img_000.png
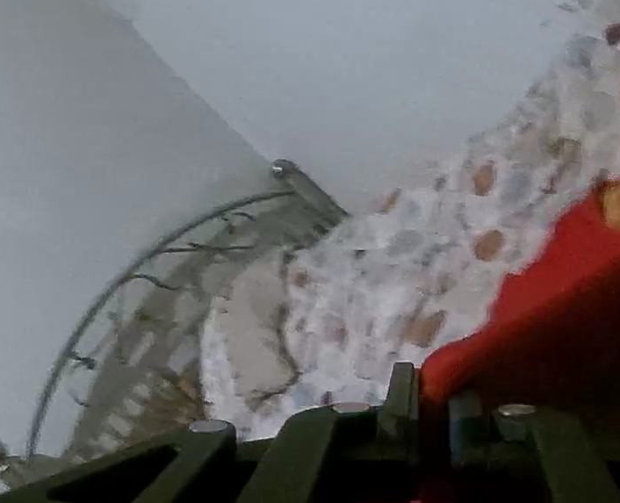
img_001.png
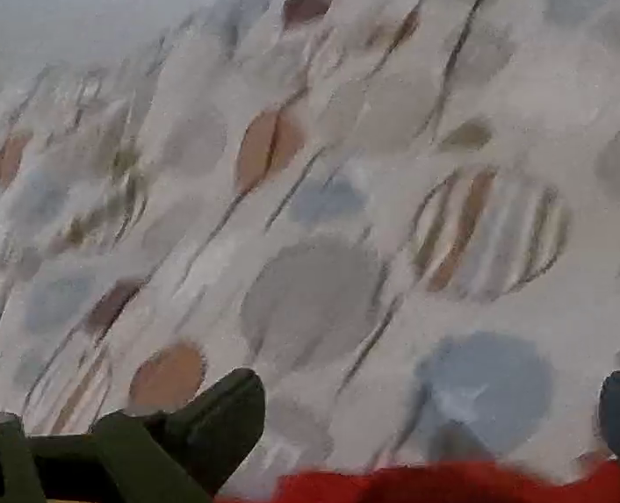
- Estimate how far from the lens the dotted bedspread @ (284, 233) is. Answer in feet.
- roughly 1.2 ft
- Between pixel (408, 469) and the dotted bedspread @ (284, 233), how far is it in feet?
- roughly 0.6 ft
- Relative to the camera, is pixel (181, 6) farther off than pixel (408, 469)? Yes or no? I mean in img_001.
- yes
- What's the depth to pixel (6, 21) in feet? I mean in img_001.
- roughly 5.5 ft
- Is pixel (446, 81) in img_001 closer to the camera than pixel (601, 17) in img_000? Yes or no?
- yes
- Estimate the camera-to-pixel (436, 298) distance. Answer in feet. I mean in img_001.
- roughly 1.0 ft
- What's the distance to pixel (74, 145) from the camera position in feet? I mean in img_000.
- roughly 7.1 ft
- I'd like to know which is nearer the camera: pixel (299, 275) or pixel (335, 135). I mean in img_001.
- pixel (299, 275)
